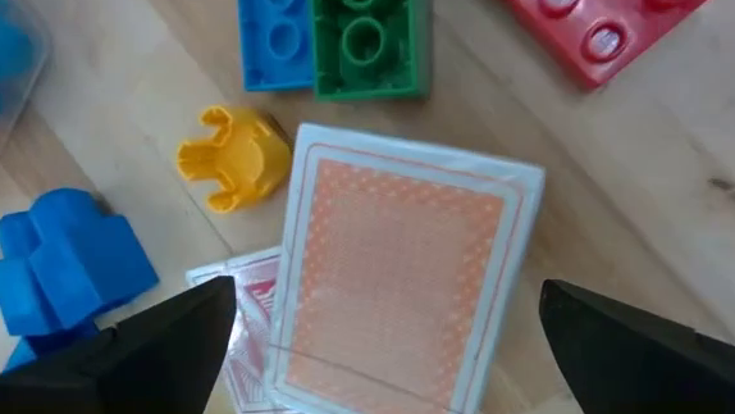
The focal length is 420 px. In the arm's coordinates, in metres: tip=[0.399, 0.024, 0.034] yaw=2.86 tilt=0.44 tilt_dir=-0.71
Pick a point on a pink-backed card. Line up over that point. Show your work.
Pink-backed card: at (388, 273)
Spot straight below the gripper: (398, 286)
Gap right in the picture ≈ -0.003 m
Gap up in the picture ≈ 0.003 m
Picture right, in the arm's axes = (cos(yaw), sin(yaw)) = (cos(2.86), sin(2.86)) = (-0.961, 0.278)
Picture up, in the arm's axes = (-sin(yaw), cos(yaw)) = (-0.278, -0.961)
Move = gap right * picture right + gap up * picture up = -0.003 * (-0.961, 0.278) + 0.003 * (-0.278, -0.961) = (0.002, -0.004) m
Goal = tip + move = (0.399, 0.024) + (0.002, -0.004) = (0.401, 0.020) m
Distance to move = sqrt(0.002^2 + (-0.004)^2) = 0.004 m
Lined up to begin with (within 0.02 m)? 0.004 < 0.02, so yes
